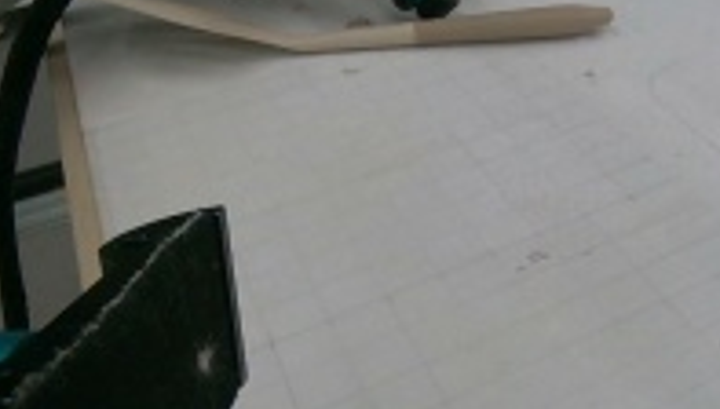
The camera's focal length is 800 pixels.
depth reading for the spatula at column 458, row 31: 0.47 m
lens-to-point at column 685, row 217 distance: 0.33 m
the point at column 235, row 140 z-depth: 0.43 m
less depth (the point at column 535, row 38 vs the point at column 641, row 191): The point at column 641, row 191
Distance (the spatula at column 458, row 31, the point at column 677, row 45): 0.13 m
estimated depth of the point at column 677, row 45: 0.44 m
